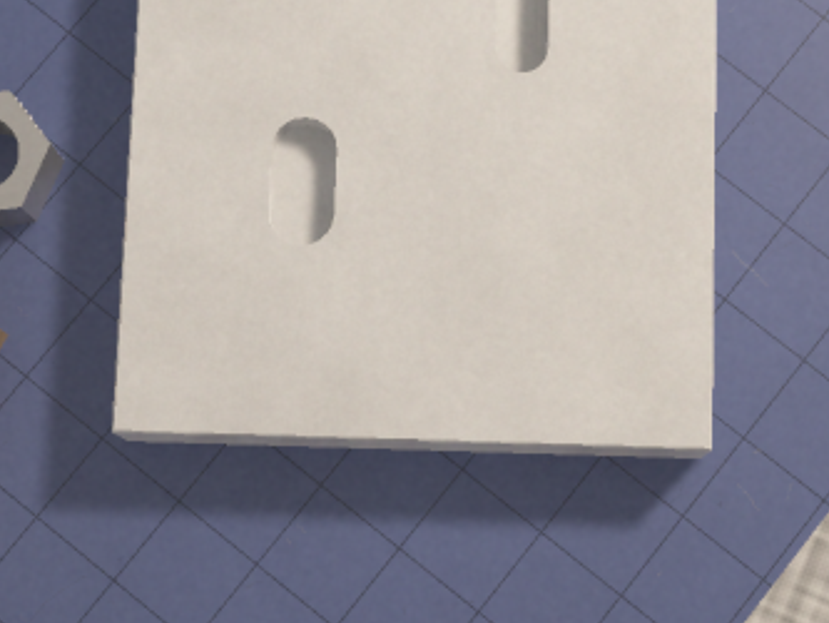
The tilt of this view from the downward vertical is 11 deg.
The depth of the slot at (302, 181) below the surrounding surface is 0.007m.
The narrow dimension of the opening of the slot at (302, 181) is 0.017m.
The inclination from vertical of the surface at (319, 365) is 90 deg.
